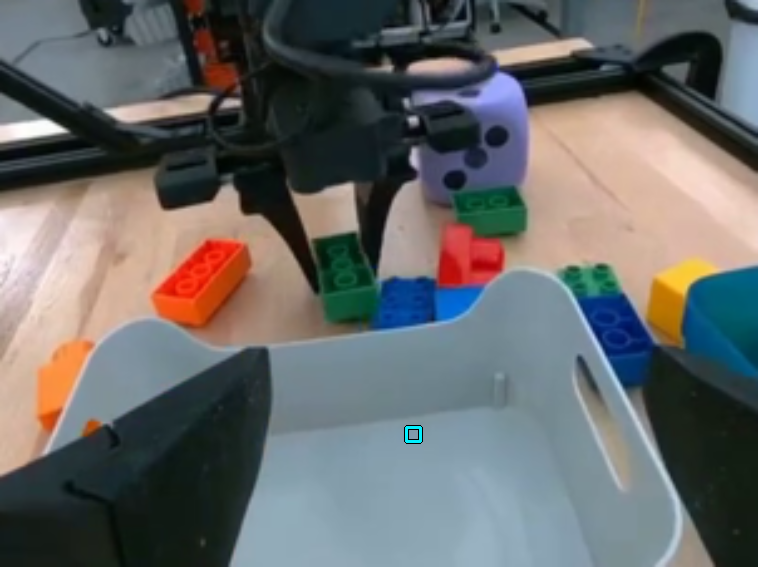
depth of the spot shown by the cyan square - 295 mm
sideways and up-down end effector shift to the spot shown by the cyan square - Left by 3 mm, down by 124 mm
